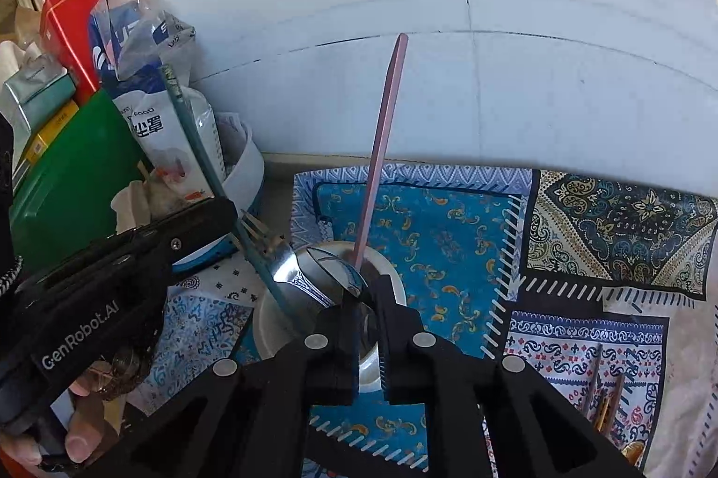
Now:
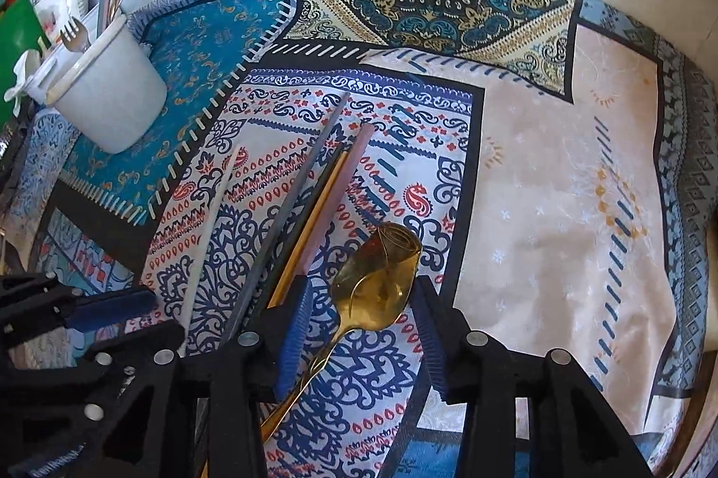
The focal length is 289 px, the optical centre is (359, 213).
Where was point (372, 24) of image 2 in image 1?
[595, 250]
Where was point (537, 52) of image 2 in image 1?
[692, 260]
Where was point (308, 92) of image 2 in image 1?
[576, 347]
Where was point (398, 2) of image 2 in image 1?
[615, 228]
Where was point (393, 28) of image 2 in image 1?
[610, 254]
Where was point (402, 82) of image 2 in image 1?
[629, 326]
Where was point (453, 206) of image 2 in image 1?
[651, 414]
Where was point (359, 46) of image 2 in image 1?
[595, 285]
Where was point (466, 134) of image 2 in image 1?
[660, 361]
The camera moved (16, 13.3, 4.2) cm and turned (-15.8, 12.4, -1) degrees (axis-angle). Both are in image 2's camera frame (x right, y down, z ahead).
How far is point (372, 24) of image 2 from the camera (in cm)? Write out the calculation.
Match in image 1: (595, 250)
Lens distortion: too large to triangulate
Estimated depth ~ 20.3 cm
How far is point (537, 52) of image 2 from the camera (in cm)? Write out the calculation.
Match in image 1: (692, 260)
Lens distortion: too large to triangulate
Estimated depth ~ 16.9 cm
